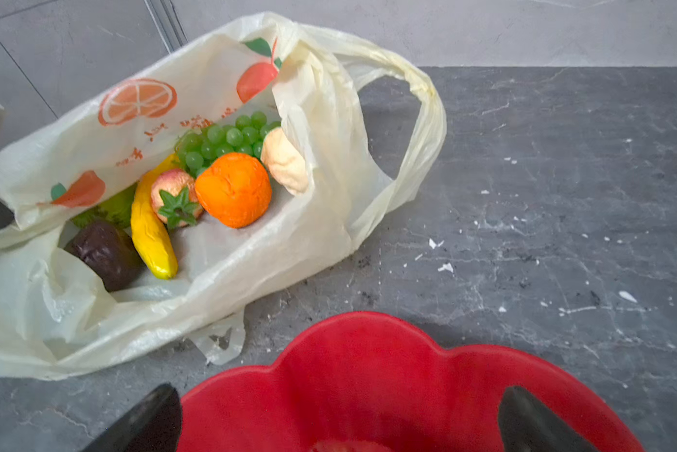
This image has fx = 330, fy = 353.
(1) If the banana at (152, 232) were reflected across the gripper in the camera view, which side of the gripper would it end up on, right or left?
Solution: right
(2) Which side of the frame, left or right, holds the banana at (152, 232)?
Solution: left
